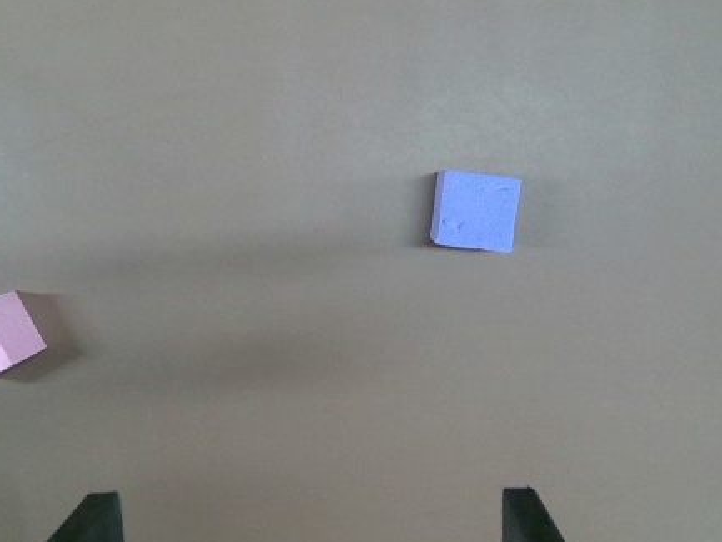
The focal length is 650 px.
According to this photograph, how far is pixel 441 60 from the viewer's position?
0.547 metres

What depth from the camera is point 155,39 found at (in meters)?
0.549

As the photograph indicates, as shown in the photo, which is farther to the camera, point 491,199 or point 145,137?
point 145,137

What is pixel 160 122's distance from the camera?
0.558 metres

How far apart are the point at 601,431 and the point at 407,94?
34.8 cm

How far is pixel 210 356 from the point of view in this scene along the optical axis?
1.919 ft

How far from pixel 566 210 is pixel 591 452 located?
8.76 inches

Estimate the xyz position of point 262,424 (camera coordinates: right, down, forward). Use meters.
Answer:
(-0.090, 0.140, 0.593)

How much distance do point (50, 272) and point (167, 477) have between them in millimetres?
217

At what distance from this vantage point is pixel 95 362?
58.8cm

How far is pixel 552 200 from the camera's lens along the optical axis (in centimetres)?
56.1

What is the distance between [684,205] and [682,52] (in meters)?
0.130

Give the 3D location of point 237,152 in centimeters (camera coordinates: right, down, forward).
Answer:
(-10.7, -10.3, 56.0)

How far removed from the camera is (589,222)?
1.847 ft

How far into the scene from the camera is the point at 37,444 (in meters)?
0.599

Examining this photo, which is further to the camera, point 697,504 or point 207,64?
point 697,504

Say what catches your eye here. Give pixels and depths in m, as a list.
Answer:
- loose purple block (474, 209): 0.502 m

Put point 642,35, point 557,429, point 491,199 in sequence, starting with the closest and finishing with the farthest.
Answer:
1. point 491,199
2. point 642,35
3. point 557,429
